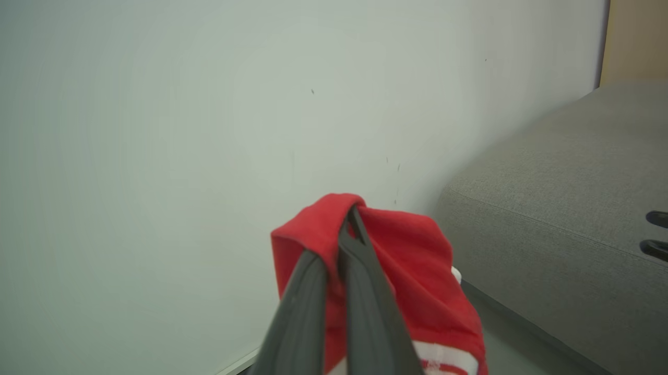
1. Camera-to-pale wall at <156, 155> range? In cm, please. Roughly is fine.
41 cm.
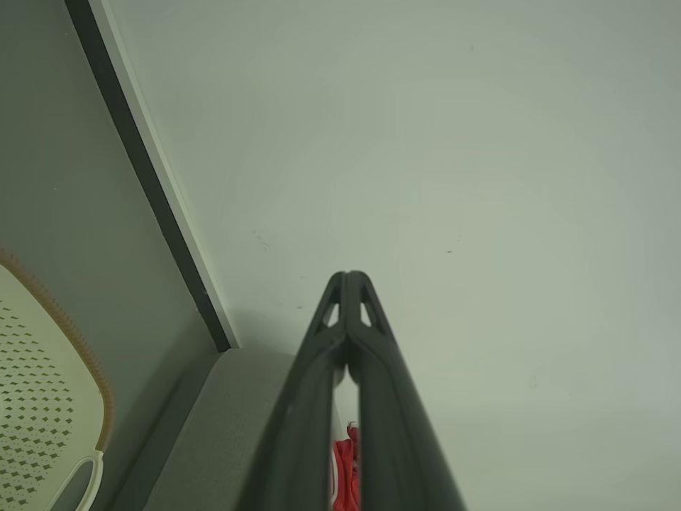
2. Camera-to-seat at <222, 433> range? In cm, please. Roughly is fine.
62 cm.
